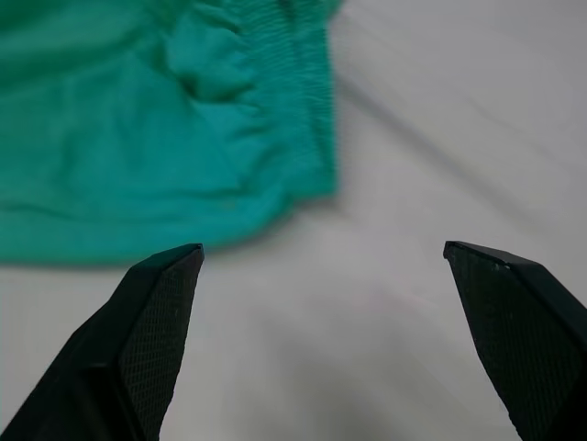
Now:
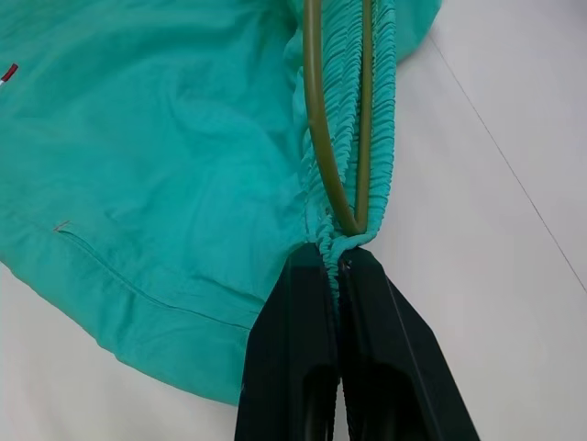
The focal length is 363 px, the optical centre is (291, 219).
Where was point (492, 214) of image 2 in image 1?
[529, 160]
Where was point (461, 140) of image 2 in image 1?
[459, 100]
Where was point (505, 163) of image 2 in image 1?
[514, 105]
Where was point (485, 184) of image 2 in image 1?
[505, 133]
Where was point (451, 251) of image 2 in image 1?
[507, 214]
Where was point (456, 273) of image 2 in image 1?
[524, 236]
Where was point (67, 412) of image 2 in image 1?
out of view
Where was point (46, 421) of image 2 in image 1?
out of view
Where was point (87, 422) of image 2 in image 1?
out of view
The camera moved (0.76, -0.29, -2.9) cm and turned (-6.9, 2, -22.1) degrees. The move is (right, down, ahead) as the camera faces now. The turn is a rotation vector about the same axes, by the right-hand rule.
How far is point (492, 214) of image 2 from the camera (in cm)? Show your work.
In image 1: (529, 160)
Lens distortion: small
With the camera's turn undone = (529, 160) rotated by (6.9, -2, 22.1) degrees = (527, 209)
Disparity in x = 527 − 492 = 35 px
Pixels from centre = 527 − 291 = 236 px
Depth = (focal length × move right − pixels from centre × move ahead) ÷ disparity = (363 × 0.76 − 236 × (-2.9)) ÷ 35 = (275.88 − (-684.4)) ÷ 35 = 960.28 ÷ 35 = 27.4 cm
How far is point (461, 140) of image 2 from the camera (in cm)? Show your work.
In image 1: (459, 100)
Lens distortion: small
With the camera's turn undone = (459, 100) rotated by (6.9, -2, 22.1) degrees = (491, 126)
Disparity in x = 491 − 461 = 30 px
Pixels from centre = 491 − 291 = 200 px
Depth = (focal length × move right − pixels from centre × move ahead) ÷ disparity = (363 × 0.76 − 200 × (-2.9)) ÷ 30 = (275.88 − (-580)) ÷ 30 = 855.88 ÷ 30 = 28.5 cm
